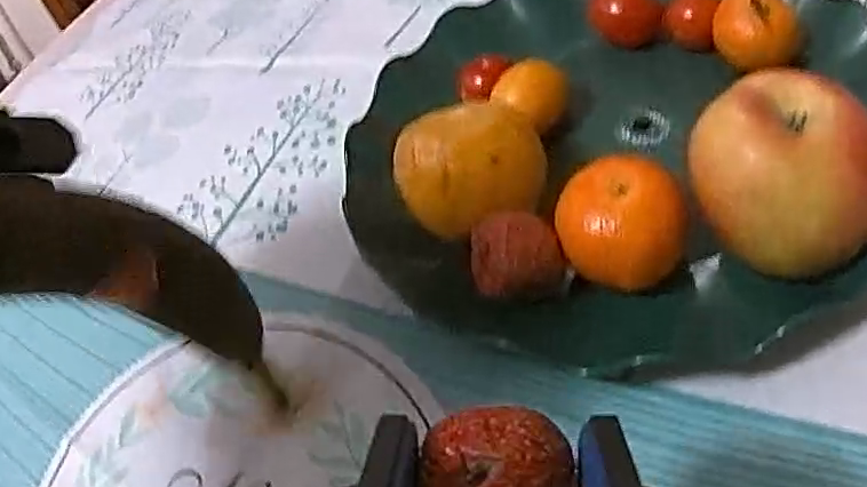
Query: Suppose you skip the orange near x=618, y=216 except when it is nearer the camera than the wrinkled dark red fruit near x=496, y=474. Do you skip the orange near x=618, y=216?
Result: yes
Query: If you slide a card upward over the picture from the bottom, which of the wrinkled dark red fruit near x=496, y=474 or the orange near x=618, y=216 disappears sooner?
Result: the wrinkled dark red fruit
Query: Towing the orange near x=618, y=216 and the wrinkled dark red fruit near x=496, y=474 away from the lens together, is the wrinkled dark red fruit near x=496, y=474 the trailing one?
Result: yes
